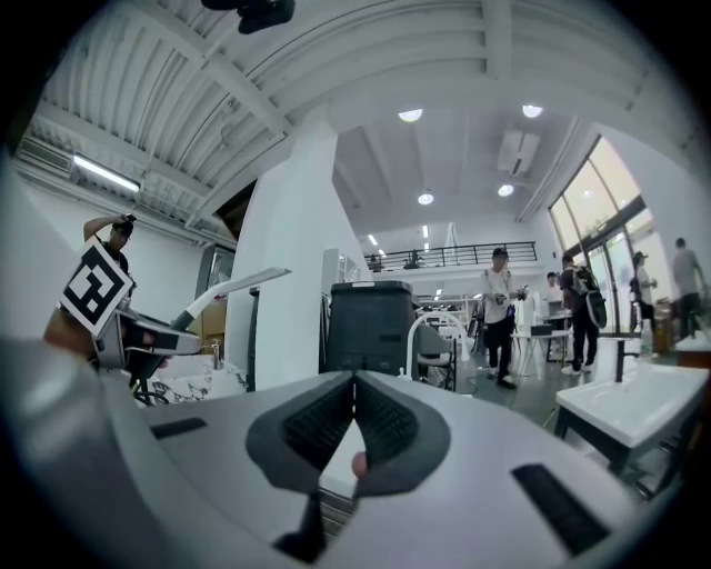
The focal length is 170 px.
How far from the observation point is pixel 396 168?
177.86 inches

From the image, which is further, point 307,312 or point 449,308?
point 449,308

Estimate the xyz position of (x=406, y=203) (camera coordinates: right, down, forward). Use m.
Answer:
(1.791, -3.010, 5.647)

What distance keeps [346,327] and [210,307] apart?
1228 mm

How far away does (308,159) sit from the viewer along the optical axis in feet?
2.846

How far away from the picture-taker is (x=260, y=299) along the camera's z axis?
755mm

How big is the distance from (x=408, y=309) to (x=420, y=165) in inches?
208.13

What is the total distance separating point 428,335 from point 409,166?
5175 millimetres

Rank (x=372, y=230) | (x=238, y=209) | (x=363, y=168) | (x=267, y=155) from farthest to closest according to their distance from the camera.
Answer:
1. (x=372, y=230)
2. (x=363, y=168)
3. (x=238, y=209)
4. (x=267, y=155)

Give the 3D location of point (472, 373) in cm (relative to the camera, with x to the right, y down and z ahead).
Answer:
(172.5, 131.3, 204.2)

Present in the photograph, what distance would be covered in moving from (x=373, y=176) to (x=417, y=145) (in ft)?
5.542

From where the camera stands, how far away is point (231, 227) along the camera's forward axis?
2.244m

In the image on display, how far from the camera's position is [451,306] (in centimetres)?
544.3

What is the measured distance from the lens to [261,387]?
0.665m

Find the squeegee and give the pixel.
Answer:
(229, 286)

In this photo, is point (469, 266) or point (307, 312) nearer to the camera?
point (307, 312)

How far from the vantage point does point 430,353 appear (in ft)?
4.411

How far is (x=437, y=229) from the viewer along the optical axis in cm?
562.5
